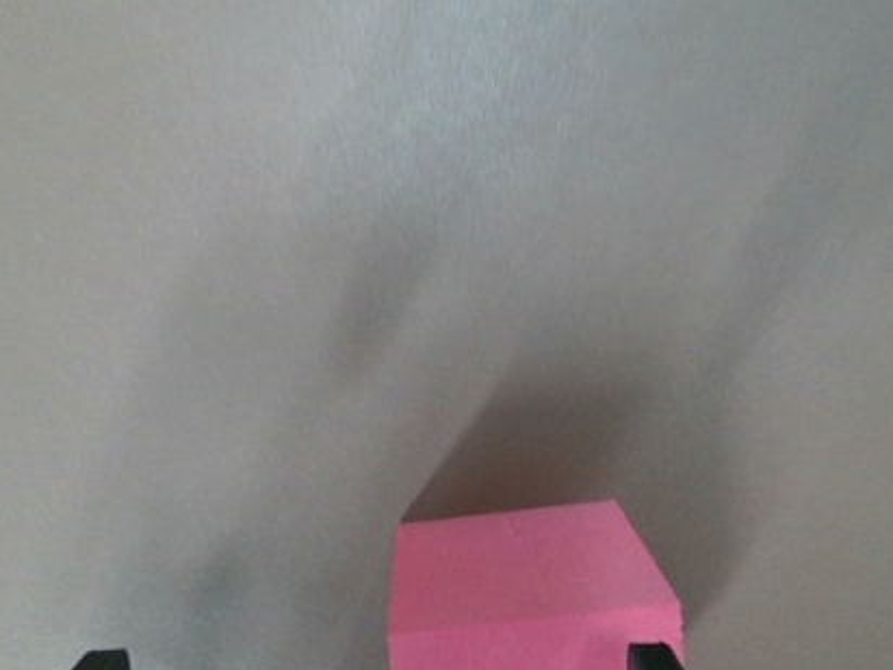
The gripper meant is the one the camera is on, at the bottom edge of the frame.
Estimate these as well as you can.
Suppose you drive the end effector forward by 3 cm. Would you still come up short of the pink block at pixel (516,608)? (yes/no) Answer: No.
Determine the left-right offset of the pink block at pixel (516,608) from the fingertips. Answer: Right 2.7 cm.
